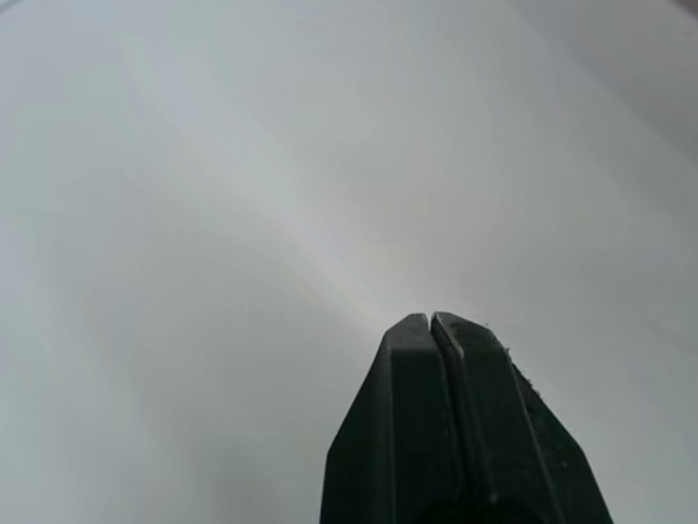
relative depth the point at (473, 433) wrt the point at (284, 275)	-12.0 cm
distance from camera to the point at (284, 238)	18.8 cm
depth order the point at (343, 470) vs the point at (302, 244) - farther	the point at (302, 244)
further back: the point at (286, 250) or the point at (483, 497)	the point at (286, 250)
